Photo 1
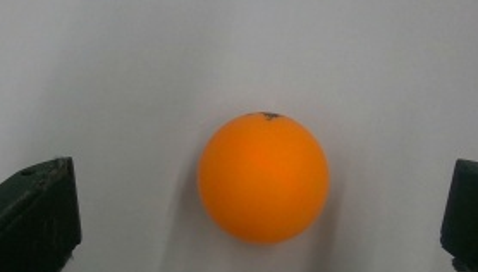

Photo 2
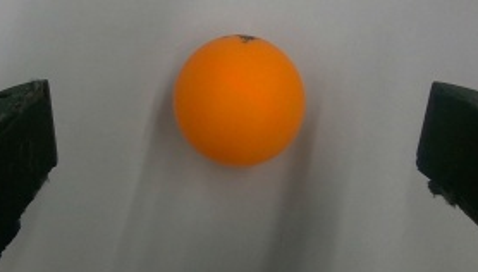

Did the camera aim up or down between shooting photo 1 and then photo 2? down
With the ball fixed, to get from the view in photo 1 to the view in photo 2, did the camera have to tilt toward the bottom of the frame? yes
